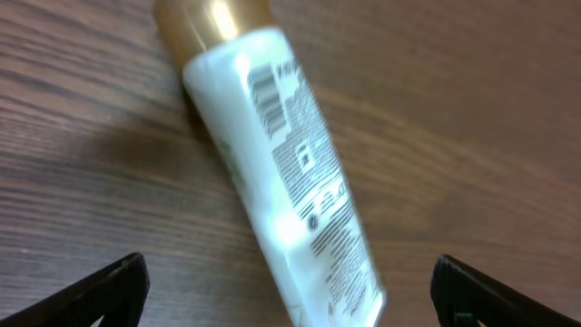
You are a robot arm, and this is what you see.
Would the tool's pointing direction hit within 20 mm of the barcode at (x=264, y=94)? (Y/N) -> N
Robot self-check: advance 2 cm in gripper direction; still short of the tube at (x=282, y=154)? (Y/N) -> Y
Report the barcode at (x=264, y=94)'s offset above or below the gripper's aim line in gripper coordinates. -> Move 0.047 m up.
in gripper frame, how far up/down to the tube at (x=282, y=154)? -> The gripper should go 0.022 m up.
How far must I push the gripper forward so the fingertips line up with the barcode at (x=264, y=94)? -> 0.047 m or so.
